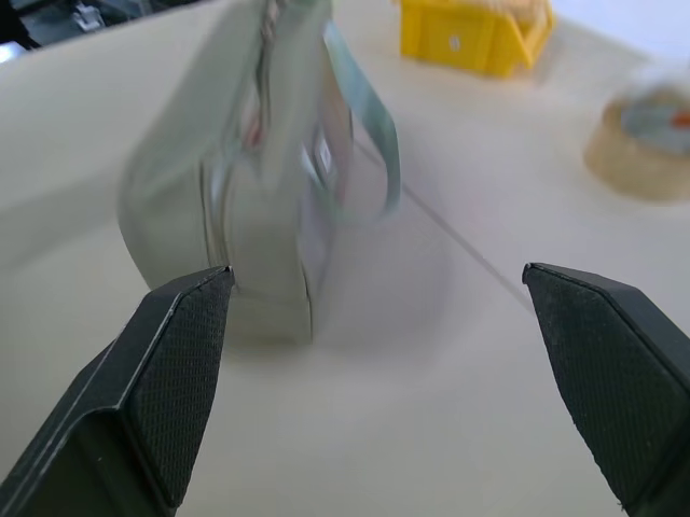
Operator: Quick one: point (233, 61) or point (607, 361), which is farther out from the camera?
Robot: point (233, 61)
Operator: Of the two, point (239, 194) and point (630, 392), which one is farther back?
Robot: point (239, 194)
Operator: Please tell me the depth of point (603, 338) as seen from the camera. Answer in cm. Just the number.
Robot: 7.3
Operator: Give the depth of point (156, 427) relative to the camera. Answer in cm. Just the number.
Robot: 6.3
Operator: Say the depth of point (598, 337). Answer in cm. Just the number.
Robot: 7.4
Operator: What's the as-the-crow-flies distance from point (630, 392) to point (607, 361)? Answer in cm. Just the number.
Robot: 0.7
